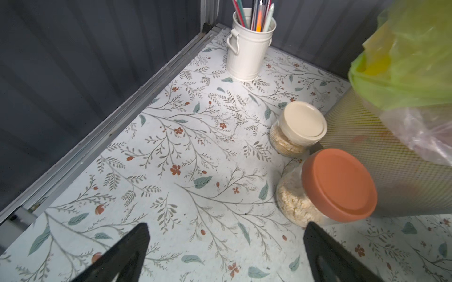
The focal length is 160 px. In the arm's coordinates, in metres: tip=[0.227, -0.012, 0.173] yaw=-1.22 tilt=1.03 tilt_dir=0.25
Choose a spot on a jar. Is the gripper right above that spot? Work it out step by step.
Jar: pixel (327, 192)
Where the gripper would land: (208, 238)
Error right in the picture ~ 0.124 m
Error up in the picture ~ 0.040 m
Picture right, in the arm's axes = (cos(yaw), sin(yaw)) = (cos(-1.22), sin(-1.22)) = (0.344, -0.939)
Picture up, in the arm's axes = (-sin(yaw), cos(yaw)) = (0.939, 0.344)
Move = error right * picture right + error up * picture up = 0.124 * (0.344, -0.939) + 0.040 * (0.939, 0.344) = (0.080, -0.103) m
New position = tip + move = (0.227, -0.012) + (0.080, -0.103) = (0.307, -0.115) m
Distance to move = sqrt(0.080**2 + (-0.103)**2) = 0.130 m
Lined up (within 0.02 m)? 0.130 >= 0.02, so no
